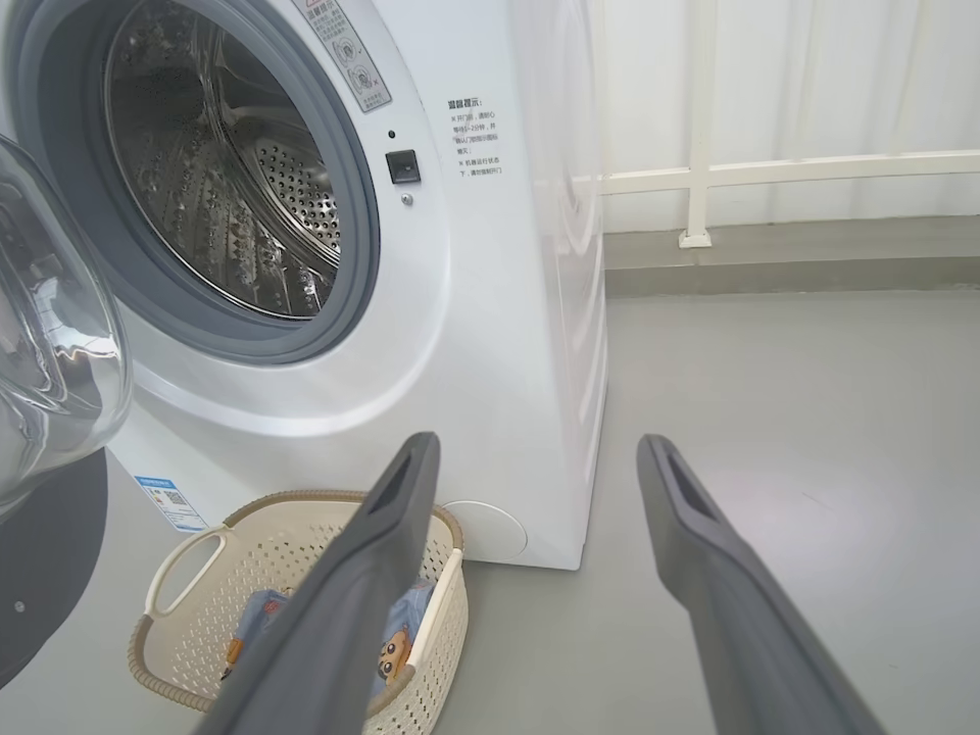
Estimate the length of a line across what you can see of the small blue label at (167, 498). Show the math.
True span ≈ 10.5 cm
Edges: (149, 476), (196, 532)
Apparent span = sqrt((196 - 149)^2 + (532 - 476)^2) = 73 px
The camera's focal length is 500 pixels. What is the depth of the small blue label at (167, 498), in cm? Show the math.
Distance from the camera = focal length * true span / apparent span = 500 * 10.5 / 73 = 71.9 cm
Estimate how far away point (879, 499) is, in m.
0.626
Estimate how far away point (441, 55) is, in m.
0.297
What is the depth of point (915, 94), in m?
0.973
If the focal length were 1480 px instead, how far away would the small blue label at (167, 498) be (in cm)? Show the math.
Distance from the camera = focal length * true span / apparent span = 1480 * 10.5 / 73 = 212.9 cm
